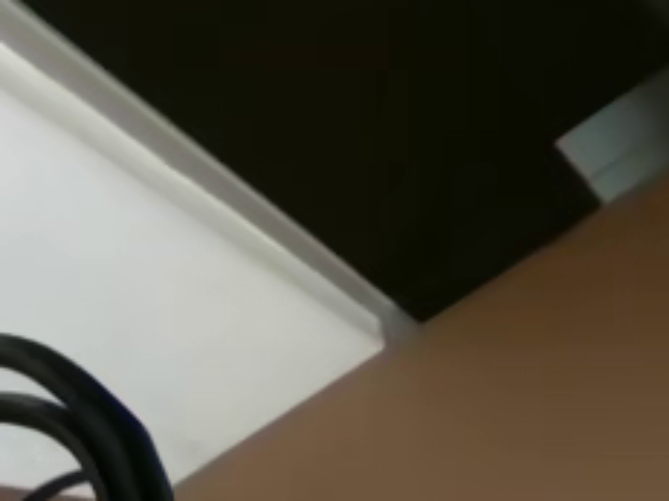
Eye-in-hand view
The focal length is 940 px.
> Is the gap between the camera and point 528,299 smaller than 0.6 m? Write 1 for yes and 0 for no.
0
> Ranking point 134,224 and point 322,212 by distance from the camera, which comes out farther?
point 322,212
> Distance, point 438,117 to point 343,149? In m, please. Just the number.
0.108
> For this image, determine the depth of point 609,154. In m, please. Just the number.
1.005
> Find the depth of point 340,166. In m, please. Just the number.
1.066
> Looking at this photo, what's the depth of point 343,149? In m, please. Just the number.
1.068
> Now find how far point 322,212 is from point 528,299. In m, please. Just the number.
0.239
